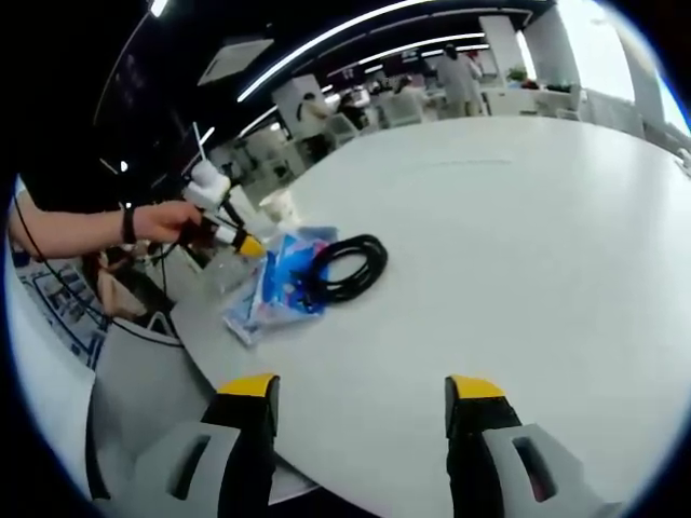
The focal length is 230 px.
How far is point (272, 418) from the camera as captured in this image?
7.9 cm

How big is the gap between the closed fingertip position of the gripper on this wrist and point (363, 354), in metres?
0.077

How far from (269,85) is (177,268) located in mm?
4152

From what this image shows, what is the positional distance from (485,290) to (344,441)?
18.4 centimetres

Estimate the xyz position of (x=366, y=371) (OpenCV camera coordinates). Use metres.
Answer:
(0.010, 0.090, 0.186)

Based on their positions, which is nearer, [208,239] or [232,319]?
[232,319]

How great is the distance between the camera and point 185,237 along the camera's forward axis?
1.020ft

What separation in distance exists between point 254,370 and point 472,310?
0.244 meters

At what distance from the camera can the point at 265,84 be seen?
317.9 centimetres

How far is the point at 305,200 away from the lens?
0.592 metres

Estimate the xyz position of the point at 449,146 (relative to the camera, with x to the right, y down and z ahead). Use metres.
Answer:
(0.256, -0.333, 0.520)

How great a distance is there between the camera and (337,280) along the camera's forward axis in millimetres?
292

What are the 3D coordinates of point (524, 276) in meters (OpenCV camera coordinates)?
(0.168, 0.008, 0.183)

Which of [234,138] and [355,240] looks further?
[234,138]

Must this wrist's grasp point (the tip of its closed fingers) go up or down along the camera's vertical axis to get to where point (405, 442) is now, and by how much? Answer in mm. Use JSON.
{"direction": "down", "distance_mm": 72}

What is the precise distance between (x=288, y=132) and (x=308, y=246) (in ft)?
15.338

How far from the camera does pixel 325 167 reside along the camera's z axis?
31.63 inches

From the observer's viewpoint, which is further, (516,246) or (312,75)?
(312,75)

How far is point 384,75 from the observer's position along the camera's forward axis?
7.643 ft

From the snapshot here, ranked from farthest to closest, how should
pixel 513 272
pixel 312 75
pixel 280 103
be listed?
pixel 280 103, pixel 312 75, pixel 513 272

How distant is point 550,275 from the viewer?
0.168m

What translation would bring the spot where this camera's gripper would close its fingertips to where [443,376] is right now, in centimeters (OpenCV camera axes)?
(5.8, 2.9, 2.9)

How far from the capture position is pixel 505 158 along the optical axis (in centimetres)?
37.0

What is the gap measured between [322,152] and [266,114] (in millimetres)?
2031

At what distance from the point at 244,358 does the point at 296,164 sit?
4.125 m

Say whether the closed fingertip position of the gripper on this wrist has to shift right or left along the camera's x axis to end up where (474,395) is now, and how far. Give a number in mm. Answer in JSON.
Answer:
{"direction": "right", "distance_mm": 39}

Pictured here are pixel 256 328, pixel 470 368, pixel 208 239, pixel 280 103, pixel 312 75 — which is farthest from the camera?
pixel 280 103
